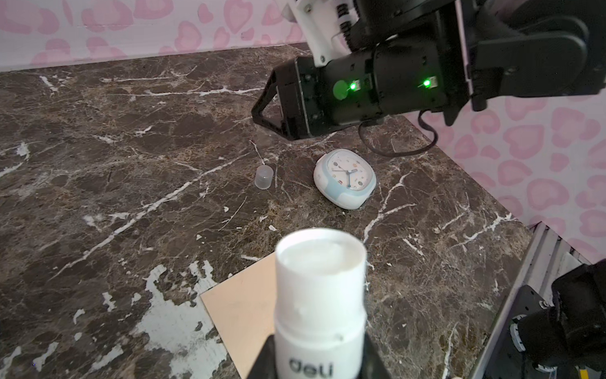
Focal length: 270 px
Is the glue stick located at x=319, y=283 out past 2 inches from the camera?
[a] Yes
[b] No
a
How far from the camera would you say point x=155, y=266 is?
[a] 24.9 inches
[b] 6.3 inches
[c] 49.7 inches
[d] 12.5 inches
d
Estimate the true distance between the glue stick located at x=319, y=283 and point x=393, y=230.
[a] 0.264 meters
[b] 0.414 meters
b
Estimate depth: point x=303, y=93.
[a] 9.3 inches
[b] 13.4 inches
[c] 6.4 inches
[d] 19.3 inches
a
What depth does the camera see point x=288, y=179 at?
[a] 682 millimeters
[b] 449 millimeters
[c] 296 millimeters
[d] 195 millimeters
b
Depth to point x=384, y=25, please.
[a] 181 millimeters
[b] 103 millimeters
a
